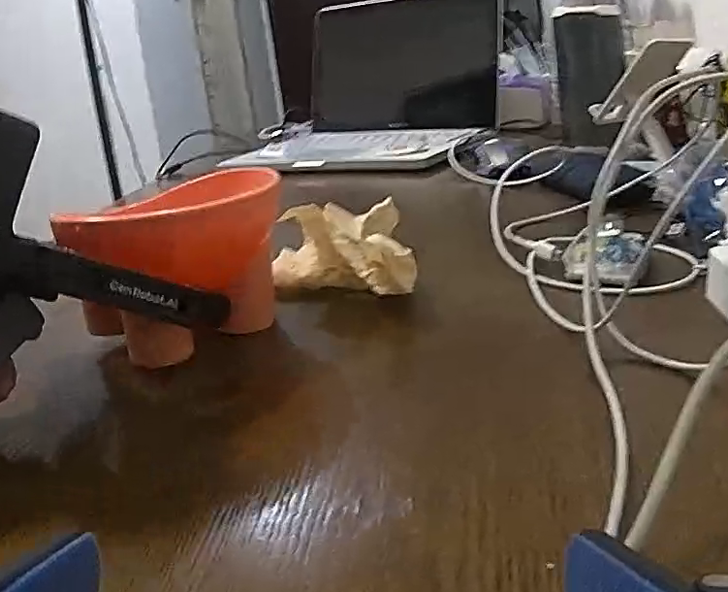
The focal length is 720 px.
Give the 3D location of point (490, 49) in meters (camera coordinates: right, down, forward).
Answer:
(0.177, -0.353, 0.978)

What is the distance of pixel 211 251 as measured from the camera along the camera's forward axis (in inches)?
15.55

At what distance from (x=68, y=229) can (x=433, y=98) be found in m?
0.750

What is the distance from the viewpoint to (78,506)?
0.278 m

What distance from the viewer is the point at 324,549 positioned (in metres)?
0.237

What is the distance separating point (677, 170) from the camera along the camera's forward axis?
1.712 feet

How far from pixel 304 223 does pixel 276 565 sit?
0.934 feet

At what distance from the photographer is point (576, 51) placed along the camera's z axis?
0.761 metres

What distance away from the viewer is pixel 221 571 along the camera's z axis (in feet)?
0.760

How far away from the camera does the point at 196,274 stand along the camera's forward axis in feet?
1.295

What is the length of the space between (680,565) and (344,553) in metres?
0.113

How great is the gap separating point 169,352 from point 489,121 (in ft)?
2.317

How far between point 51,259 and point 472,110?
0.783 meters

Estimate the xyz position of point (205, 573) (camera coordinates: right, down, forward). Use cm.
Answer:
(-5.4, 9.4, 23.1)

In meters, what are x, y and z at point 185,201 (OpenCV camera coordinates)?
(-0.118, -0.065, 0.471)

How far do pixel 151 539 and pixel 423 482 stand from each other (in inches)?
4.15

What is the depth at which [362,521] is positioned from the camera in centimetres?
24.9

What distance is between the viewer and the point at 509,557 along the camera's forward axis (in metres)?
0.221
